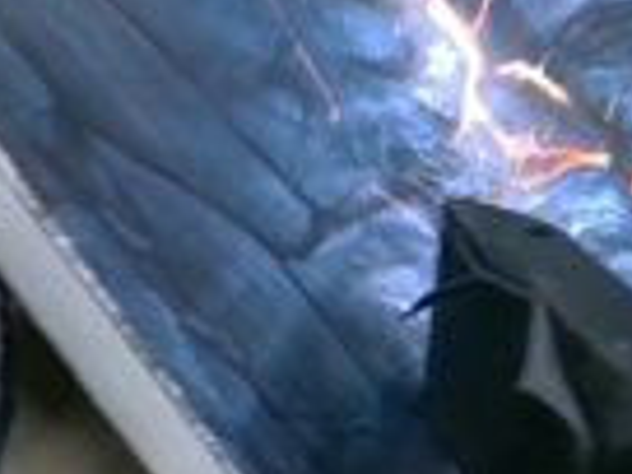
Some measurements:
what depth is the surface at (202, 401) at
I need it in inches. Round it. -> I'd say 4in.
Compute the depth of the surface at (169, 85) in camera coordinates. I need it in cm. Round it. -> 10cm, roughly.
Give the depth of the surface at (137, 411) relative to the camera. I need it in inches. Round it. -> The camera is 3in from the surface at (137, 411).
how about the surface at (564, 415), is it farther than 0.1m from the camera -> no
